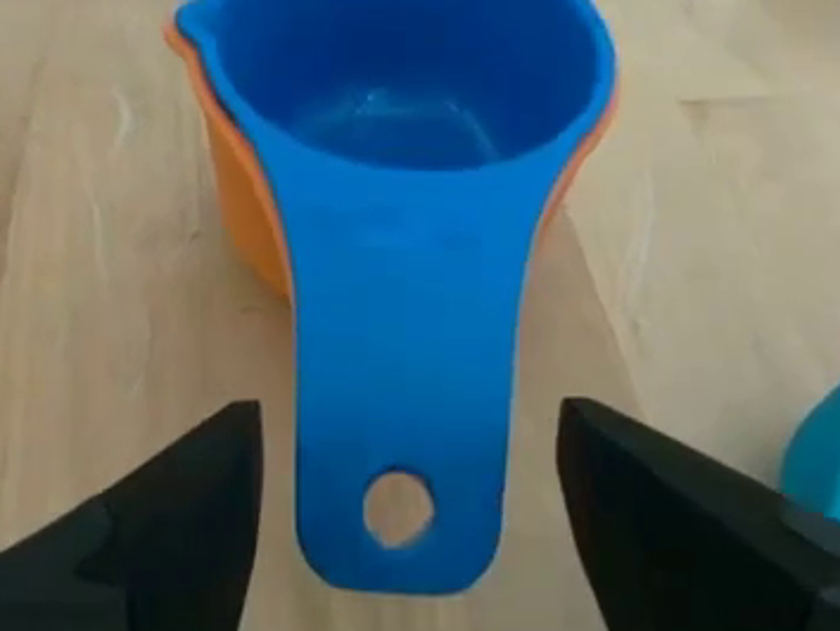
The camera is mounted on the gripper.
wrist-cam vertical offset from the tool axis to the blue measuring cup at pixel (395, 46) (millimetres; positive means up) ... 48
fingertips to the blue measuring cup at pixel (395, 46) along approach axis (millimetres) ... 95
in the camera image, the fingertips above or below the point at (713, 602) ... above
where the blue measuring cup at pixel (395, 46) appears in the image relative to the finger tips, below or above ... above
